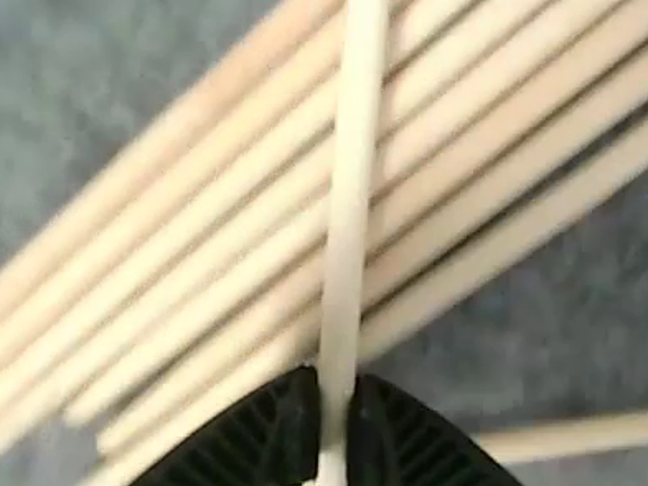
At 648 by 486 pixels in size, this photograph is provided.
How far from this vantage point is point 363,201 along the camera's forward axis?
119 mm

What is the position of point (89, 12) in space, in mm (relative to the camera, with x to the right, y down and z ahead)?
(-37, -37, 124)

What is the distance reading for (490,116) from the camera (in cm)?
11.9

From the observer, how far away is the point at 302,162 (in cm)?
12.4

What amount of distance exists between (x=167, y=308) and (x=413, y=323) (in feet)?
0.143

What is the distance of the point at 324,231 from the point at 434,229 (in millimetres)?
19

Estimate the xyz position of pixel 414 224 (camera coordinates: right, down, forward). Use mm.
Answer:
(15, -3, 126)

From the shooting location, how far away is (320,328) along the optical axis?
0.129m

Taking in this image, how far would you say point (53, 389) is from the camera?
14.3 centimetres

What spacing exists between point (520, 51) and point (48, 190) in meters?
0.083

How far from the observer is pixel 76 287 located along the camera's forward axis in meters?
0.135

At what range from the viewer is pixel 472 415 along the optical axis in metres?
0.137

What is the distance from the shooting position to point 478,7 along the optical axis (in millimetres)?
115
